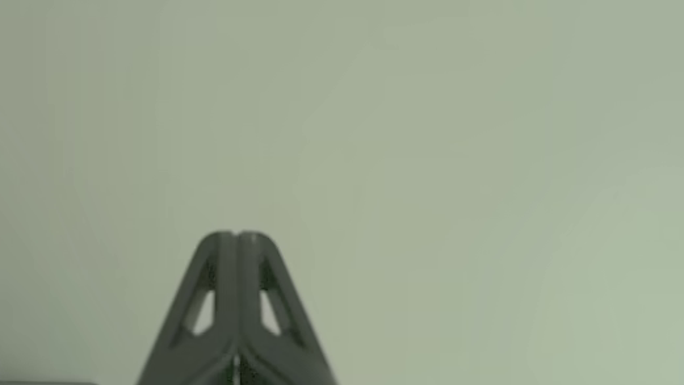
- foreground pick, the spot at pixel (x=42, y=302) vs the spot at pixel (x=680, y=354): The spot at pixel (x=42, y=302)
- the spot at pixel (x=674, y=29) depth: 59.7cm
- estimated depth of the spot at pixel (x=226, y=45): 57.4cm
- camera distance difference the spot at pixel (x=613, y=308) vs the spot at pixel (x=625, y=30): 20.2cm
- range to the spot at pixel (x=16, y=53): 55.7cm
